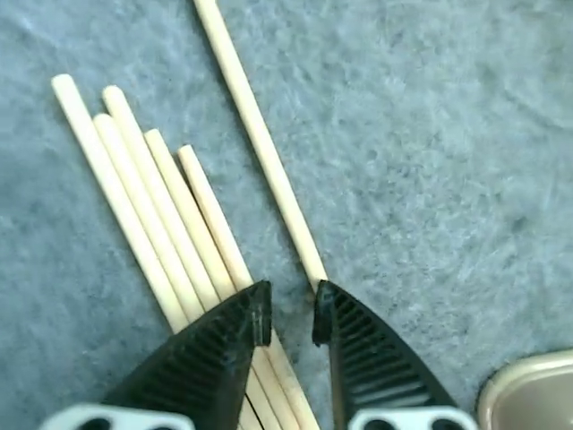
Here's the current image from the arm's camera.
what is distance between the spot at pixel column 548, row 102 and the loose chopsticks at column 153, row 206 12.4 centimeters.
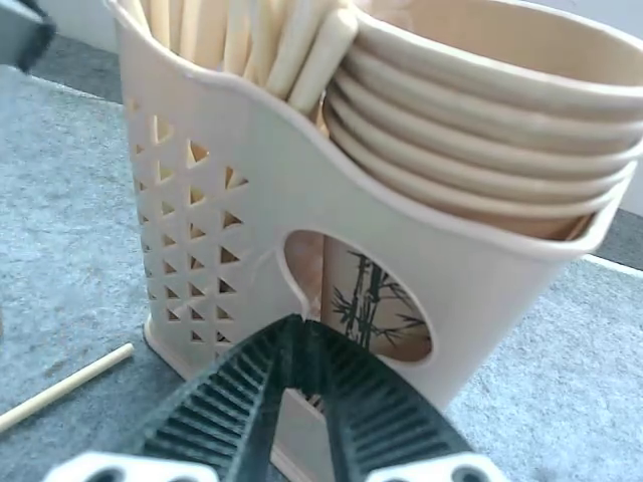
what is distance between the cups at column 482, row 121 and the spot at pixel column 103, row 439 19.4 centimeters.
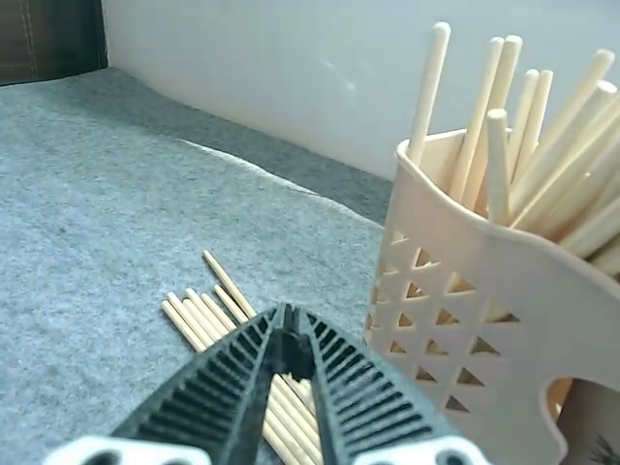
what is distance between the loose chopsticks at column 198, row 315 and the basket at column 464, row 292 19.2 centimeters.
